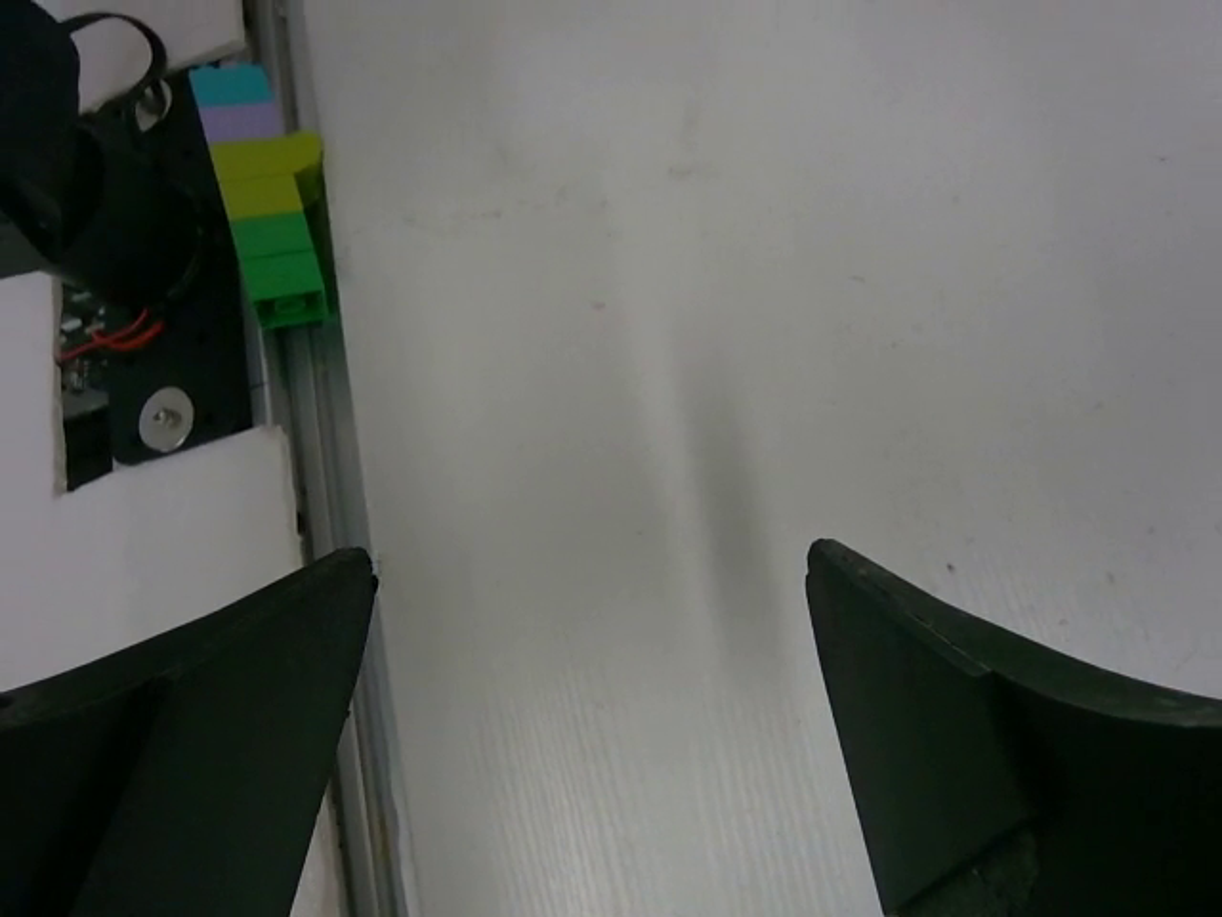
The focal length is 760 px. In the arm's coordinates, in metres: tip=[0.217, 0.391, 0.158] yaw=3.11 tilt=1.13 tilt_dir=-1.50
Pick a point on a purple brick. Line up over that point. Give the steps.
Purple brick: pixel (226, 123)
Where the gripper would land: (683, 600)
Offset right in the image ≈ -0.197 m
Offset up in the image ≈ 0.215 m
Image right, in the arm's axes = (cos(yaw), sin(yaw)) = (cos(3.11), sin(3.11)) = (-1.000, 0.032)
Image up, in the arm's axes = (-sin(yaw), cos(yaw)) = (-0.032, -1.000)
Move = offset right × image right + offset up × image up = -0.197 × (-1.000, 0.032) + 0.215 × (-0.032, -1.000) = (0.190, -0.221) m
Target = tip + move = (0.217, 0.391) + (0.190, -0.221) = (0.407, 0.170) m
Distance to move = √(0.190² + (-0.221)²) = 0.291 m
Lined up already (within 0.02 m)? 0.291 ≥ 0.02, so no
